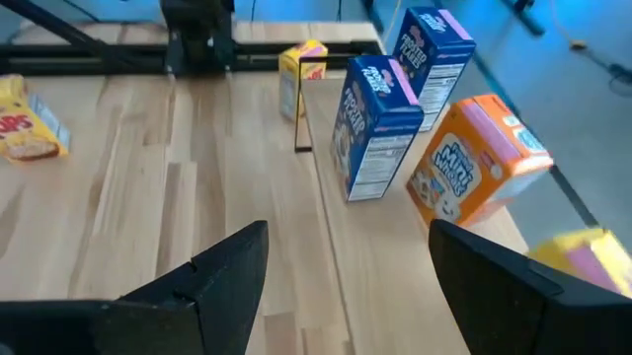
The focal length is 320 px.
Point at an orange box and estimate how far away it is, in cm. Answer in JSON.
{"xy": [486, 158], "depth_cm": 23.0}
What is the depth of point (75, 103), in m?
0.555
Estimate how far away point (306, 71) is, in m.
0.509
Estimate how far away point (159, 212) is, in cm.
45.7
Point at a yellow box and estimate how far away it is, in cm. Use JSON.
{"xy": [34, 134], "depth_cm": 44.5}
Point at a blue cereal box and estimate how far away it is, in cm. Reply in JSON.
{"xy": [380, 114], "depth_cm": 22.8}
